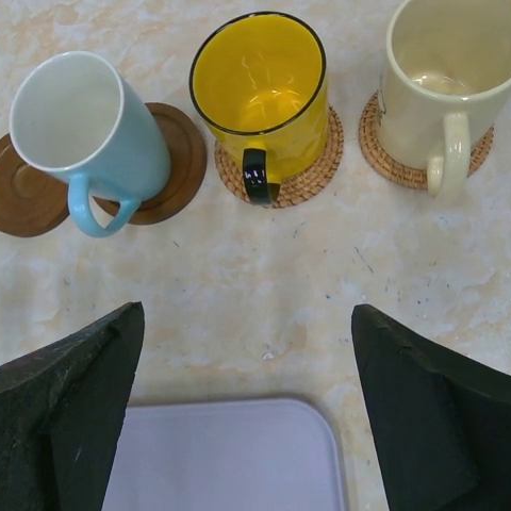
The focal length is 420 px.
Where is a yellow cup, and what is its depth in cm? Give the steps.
Position in the image: (257, 71)
Edge pixels: (228, 23), (311, 163)
Size in pixels = √((311 - 228)² + (163 - 23)²) = 163 px
Physical size ≈ 11.1 cm
Distance = focal length × physical size / size in pixels = 420 × 11.1 / 163 = 28.6 cm
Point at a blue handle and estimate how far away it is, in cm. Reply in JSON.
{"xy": [78, 197], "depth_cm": 25.5}
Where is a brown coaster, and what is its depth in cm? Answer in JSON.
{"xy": [297, 188], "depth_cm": 33.1}
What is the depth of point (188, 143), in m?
0.356
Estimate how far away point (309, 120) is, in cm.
26.1
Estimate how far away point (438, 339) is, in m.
0.293
